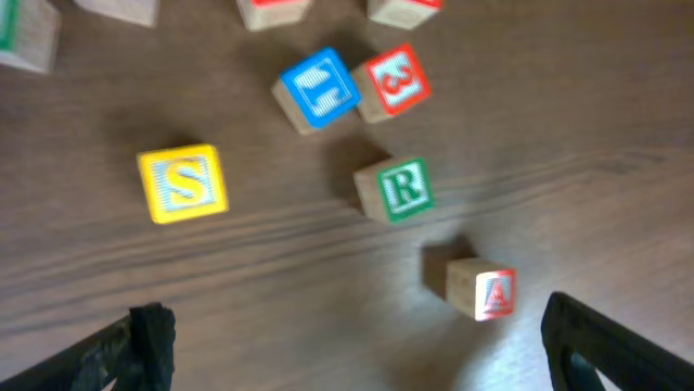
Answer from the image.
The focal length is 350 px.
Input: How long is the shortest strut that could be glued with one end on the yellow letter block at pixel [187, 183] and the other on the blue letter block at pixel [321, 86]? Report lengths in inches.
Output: 1.7
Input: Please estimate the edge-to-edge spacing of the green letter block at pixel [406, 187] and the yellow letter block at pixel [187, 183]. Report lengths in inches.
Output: 3.1
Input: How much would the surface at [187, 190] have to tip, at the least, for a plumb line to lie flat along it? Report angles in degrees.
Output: 88
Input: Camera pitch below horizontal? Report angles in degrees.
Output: 70
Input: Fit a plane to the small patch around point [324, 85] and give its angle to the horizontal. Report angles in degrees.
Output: 1
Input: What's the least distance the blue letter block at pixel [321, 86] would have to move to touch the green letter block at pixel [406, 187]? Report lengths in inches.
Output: 1.4
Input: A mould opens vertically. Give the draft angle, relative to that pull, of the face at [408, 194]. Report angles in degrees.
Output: 85
